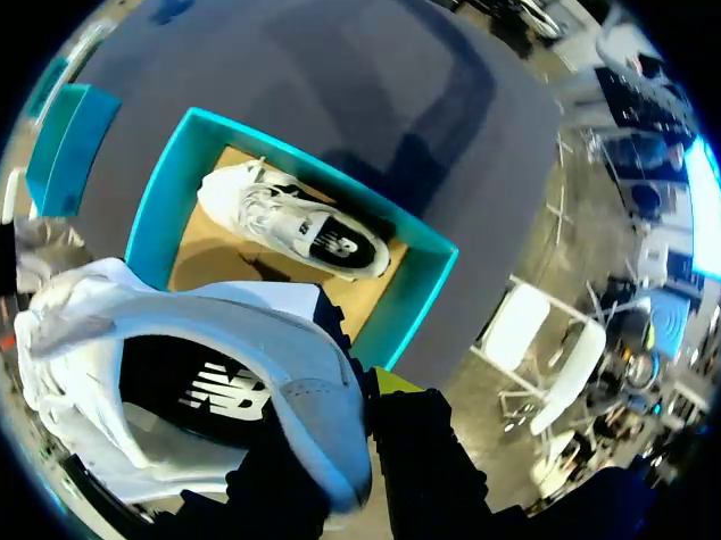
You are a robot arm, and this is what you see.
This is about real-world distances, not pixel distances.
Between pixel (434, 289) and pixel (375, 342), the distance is 12.2 cm.
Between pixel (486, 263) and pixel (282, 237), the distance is 37.6 cm.
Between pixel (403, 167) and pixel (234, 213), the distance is 27.1 cm.
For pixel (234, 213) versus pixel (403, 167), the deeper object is pixel (403, 167).
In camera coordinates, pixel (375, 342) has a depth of 33.1 cm.
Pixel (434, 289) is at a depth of 26.5 cm.
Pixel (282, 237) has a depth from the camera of 25.7 cm.
